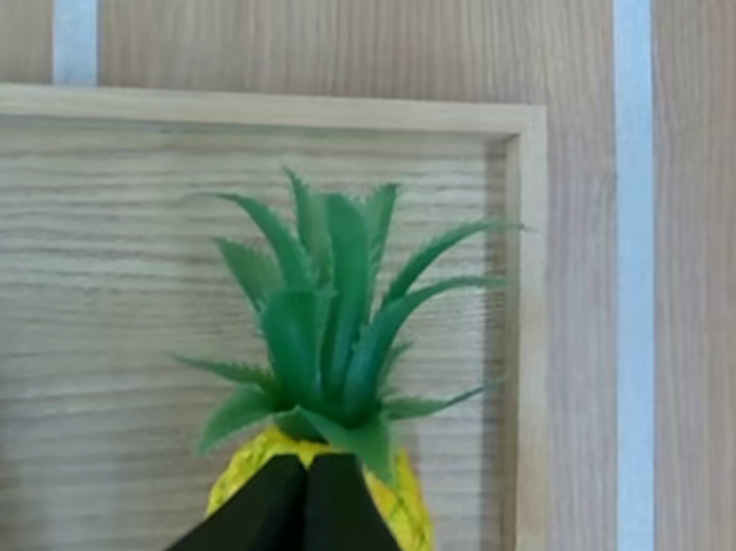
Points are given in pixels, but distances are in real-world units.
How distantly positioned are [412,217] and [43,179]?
0.101 metres

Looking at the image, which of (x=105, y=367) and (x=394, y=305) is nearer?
(x=394, y=305)

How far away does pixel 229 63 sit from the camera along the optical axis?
0.225 m

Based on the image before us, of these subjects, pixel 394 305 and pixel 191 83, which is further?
pixel 191 83

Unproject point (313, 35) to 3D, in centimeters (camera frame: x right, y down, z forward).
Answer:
(-1.6, -7.0, 22.7)

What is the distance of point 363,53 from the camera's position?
0.228 metres

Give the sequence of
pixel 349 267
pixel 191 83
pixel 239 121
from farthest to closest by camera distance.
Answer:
pixel 191 83, pixel 239 121, pixel 349 267

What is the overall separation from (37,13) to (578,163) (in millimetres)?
163

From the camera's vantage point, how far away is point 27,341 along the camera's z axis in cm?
21.3

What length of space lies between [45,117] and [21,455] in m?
0.091

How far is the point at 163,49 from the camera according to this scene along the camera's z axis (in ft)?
0.735

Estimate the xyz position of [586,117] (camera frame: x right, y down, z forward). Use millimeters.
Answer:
(67, -48, 234)

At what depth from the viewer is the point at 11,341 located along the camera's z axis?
213mm

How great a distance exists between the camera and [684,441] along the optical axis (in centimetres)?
23.7

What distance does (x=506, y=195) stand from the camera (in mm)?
221

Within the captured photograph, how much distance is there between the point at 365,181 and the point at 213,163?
4.2 centimetres

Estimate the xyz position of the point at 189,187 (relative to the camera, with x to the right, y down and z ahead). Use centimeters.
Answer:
(-4.9, -2.4, 21.6)

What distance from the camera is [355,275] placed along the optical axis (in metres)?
0.168

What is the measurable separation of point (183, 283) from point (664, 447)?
0.501ft

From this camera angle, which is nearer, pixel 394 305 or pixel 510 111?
pixel 394 305

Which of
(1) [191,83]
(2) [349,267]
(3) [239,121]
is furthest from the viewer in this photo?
(1) [191,83]

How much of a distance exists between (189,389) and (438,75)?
11.6 centimetres

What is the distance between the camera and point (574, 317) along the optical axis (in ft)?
0.767
